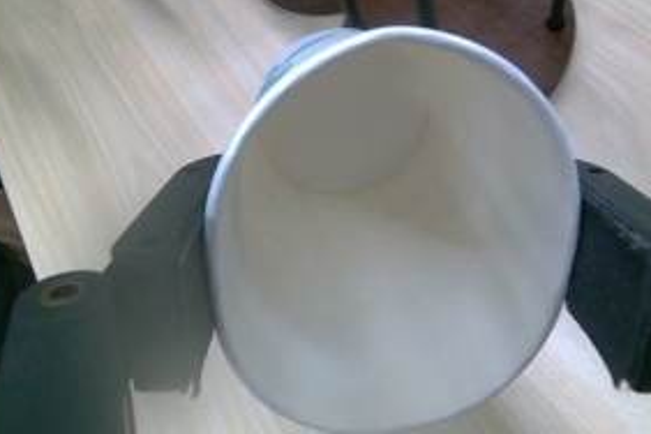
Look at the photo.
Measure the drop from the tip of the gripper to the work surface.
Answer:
99 millimeters
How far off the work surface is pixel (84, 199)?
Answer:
0 millimeters
